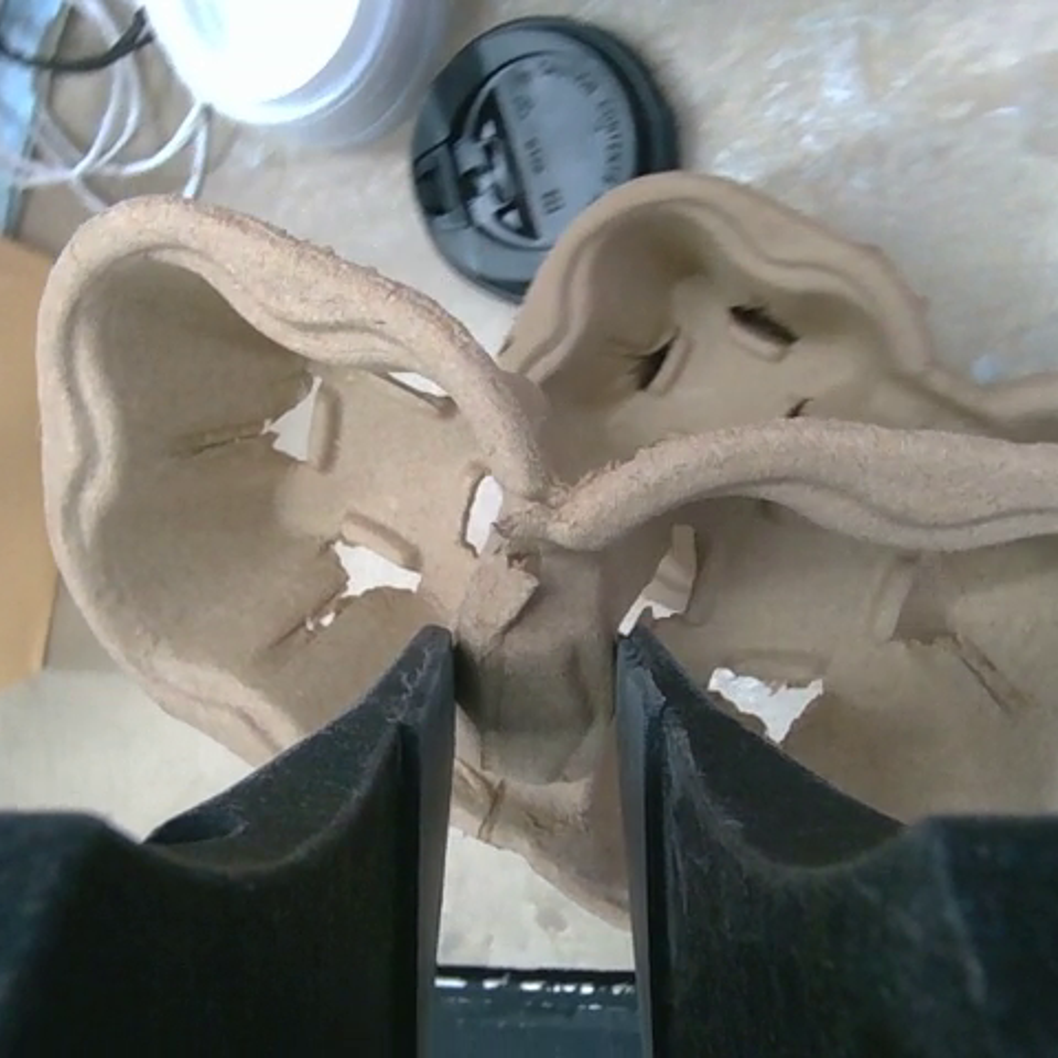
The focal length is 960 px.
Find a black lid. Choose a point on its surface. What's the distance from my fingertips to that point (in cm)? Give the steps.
Where the fingertips would meet: pixel (536, 642), depth ≈ 15.0 cm
Black lid: pixel (545, 126), depth ≈ 30.3 cm
Ahead = object depth - fingertip depth = 30.3 - 15.0 = 15.3 cm
Right of the fingertips ≈ 0.1 cm
Down from the fingertips ≈ -14.8 cm
Total distance = √(ahead² + right² + down²) = √(15.3² + 0.1² + (-14.8)²) = 21.3 cm
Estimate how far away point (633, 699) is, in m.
0.113
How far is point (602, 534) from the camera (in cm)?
12.7
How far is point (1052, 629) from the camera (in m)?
0.159
